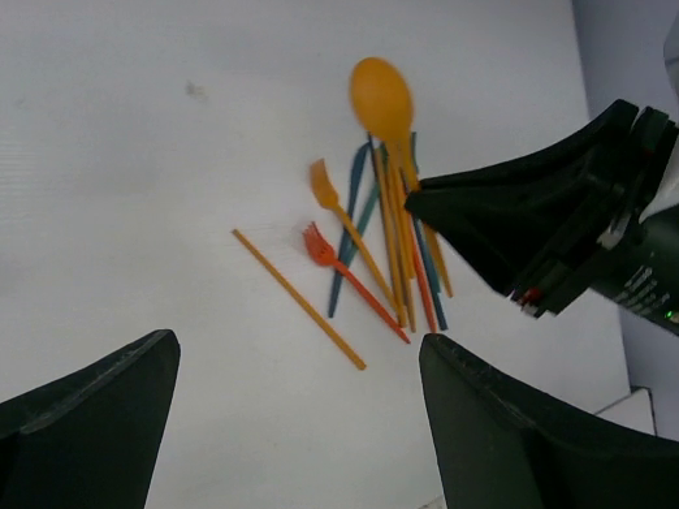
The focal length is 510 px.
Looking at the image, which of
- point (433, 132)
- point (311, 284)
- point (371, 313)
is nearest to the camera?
point (311, 284)

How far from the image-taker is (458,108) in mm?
622

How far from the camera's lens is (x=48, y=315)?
0.353 metres

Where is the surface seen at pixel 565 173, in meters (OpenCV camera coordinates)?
(0.099, -0.035, 0.230)

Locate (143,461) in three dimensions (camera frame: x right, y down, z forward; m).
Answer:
(-0.048, 0.050, 0.119)

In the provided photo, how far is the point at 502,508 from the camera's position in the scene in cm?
8.5

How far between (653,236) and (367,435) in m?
0.346

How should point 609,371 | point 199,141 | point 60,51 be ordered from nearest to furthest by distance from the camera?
point 60,51
point 199,141
point 609,371

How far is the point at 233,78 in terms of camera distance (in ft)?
1.504

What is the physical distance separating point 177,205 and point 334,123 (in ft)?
0.611

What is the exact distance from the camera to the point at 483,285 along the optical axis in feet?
2.014

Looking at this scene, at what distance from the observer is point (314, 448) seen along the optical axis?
18.18 inches

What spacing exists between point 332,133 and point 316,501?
0.353 meters

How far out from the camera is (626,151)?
217 mm

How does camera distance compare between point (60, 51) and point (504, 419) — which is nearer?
point (504, 419)

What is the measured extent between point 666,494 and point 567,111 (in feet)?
2.624

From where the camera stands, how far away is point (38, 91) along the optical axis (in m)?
0.367

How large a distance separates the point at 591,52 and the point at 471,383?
88.0 centimetres

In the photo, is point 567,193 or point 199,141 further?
point 199,141

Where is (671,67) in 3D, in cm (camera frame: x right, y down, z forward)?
(11.0, -6.2, 17.6)

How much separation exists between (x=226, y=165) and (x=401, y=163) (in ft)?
0.646

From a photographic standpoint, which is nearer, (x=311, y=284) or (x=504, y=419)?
(x=504, y=419)

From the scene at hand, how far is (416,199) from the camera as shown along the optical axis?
29.9cm
